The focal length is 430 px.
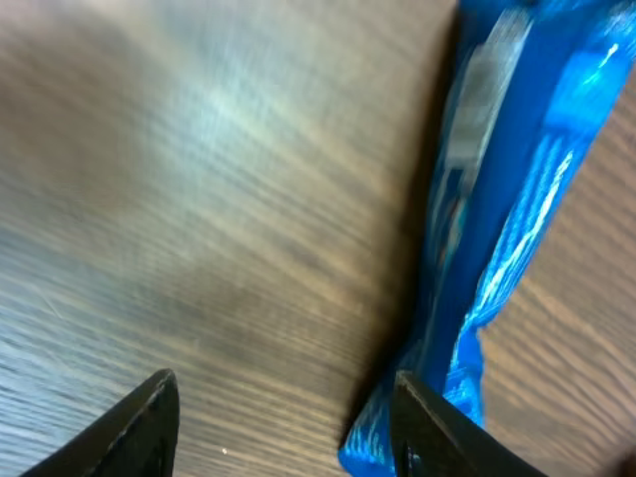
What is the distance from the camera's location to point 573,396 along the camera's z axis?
0.248 metres

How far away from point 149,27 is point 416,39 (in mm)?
91

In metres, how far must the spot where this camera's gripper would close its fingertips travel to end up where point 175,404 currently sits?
0.024

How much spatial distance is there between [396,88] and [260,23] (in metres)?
0.053

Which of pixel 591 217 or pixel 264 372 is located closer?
pixel 264 372

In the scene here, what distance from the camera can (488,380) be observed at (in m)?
0.213

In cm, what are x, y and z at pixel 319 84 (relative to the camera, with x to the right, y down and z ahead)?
(0.0, -5.1, 14.1)

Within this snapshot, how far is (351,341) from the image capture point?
0.562 feet

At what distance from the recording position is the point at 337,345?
16.8cm

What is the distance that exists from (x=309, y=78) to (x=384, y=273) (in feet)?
0.256

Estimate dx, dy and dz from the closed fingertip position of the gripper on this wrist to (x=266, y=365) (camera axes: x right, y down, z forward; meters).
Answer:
(-0.011, 0.012, 0.062)

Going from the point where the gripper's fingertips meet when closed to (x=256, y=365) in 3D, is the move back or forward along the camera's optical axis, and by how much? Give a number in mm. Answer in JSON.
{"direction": "forward", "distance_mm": 60}

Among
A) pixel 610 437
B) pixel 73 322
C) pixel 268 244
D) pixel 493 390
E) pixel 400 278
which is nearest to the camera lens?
pixel 73 322

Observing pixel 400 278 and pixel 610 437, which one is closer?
pixel 400 278

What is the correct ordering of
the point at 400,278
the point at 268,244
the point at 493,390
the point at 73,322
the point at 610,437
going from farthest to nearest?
1. the point at 610,437
2. the point at 493,390
3. the point at 400,278
4. the point at 268,244
5. the point at 73,322

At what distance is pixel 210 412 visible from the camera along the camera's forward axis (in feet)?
0.493

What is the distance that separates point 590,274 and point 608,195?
0.133ft

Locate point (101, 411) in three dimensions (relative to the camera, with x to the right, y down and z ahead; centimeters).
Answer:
(-7.0, 5.6, 13.2)

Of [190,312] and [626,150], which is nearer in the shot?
[190,312]

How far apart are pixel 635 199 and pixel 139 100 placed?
0.241 meters

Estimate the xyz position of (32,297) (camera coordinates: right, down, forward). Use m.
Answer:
(-0.082, 0.017, 0.116)

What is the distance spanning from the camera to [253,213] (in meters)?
0.141

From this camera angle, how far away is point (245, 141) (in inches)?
5.28

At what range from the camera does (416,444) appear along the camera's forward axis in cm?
7.9

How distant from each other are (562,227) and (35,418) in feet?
0.745

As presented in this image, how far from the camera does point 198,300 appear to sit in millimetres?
139

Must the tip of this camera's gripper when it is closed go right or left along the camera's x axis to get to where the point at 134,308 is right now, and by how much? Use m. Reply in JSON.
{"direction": "left", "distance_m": 0.049}
